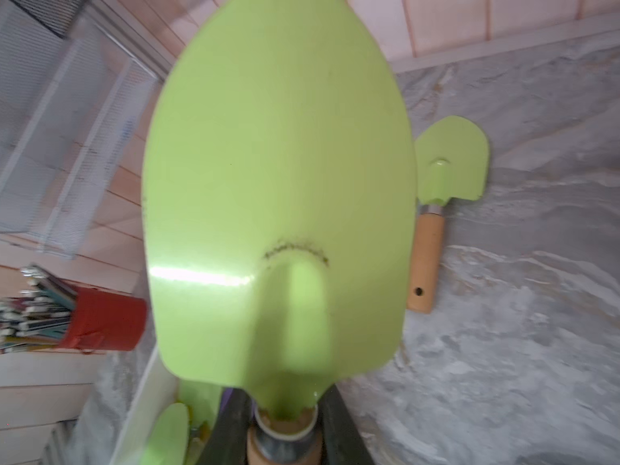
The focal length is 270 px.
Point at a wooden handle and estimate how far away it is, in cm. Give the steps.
Position in the image: (429, 225)
Edge pixels: (418, 311), (432, 213)
Size in pixels = sqrt((432 - 418)^2 + (311 - 213)^2) = 99 px
Real size ≈ 7.8 cm
Depth = focal length * real size / size in pixels = 270 * 7.8 / 99 = 21.3 cm
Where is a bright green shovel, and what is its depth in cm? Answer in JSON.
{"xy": [280, 174], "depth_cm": 6.2}
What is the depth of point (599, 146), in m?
0.196
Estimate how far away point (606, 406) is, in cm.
16.2
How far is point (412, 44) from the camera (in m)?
0.339
